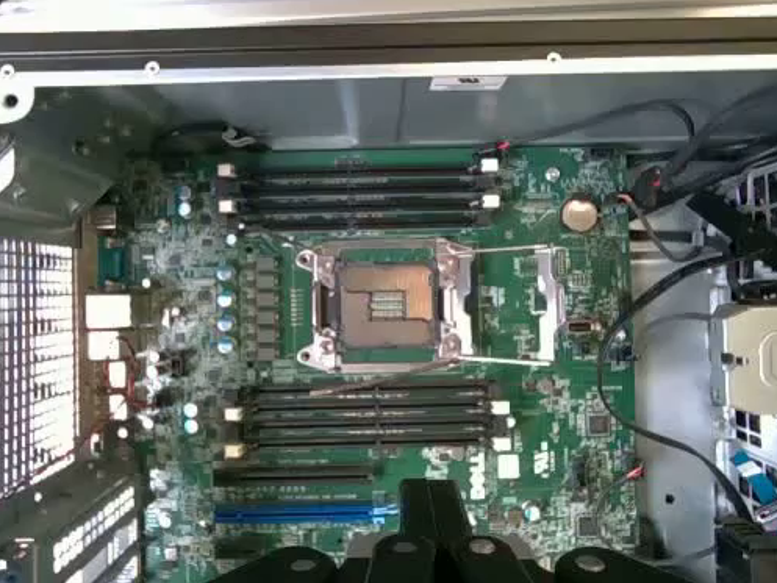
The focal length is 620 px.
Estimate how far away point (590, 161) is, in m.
0.362
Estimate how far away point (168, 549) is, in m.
0.351
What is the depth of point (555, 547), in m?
0.353
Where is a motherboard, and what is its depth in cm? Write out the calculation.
Position in the image: (358, 322)
Edge pixels: (118, 384), (598, 342)
Size in the image = √((598 − 118)² + (384 − 342)²) = 482 px
Real size ≈ 27.3 cm
Distance = focal length × real size / size in the image = 620 × 27.3 / 482 = 35.1 cm
